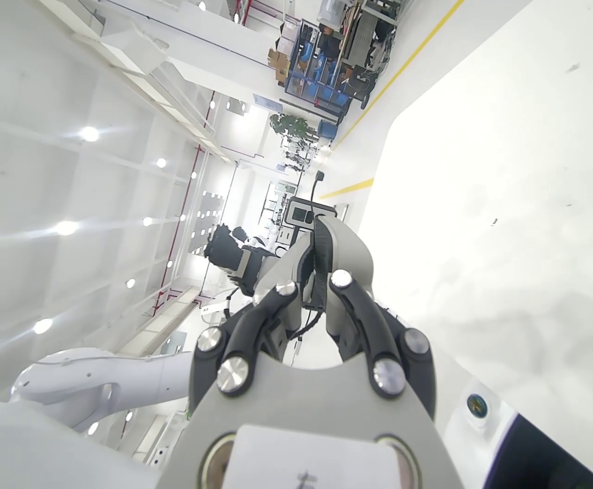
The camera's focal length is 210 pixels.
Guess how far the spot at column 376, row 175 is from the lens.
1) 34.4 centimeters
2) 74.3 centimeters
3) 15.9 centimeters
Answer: 2
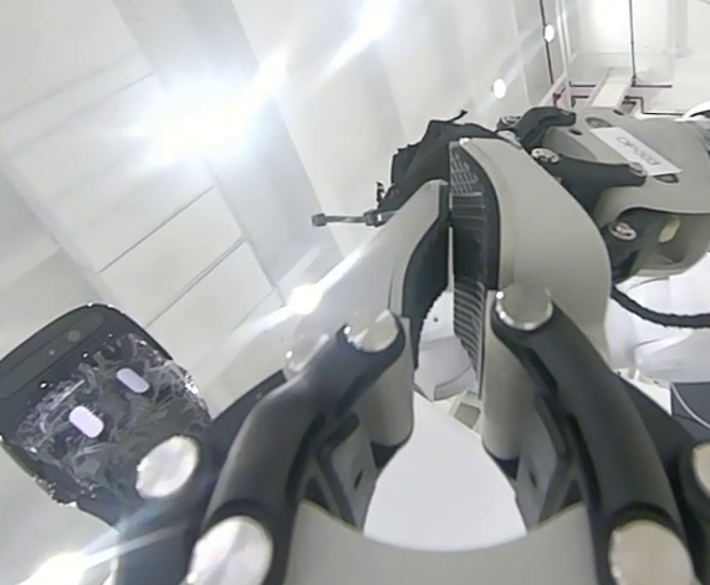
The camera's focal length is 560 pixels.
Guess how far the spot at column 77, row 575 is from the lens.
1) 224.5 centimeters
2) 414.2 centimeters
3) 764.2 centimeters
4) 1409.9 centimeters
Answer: 2
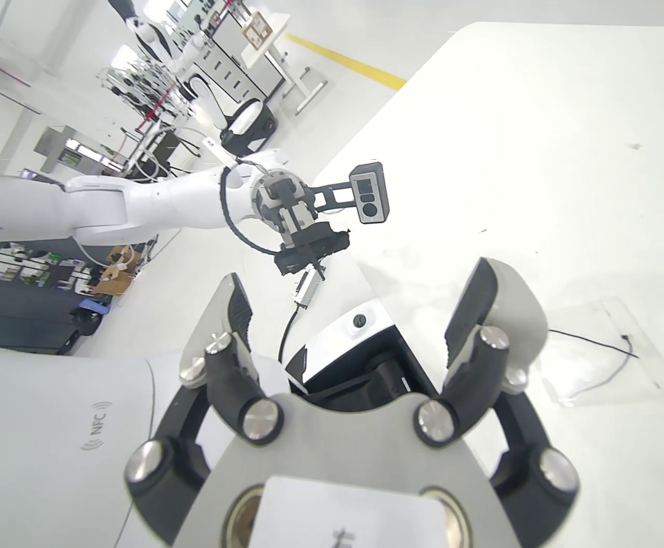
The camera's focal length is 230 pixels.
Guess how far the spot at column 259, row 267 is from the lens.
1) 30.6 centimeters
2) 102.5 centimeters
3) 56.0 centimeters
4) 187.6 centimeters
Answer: 4
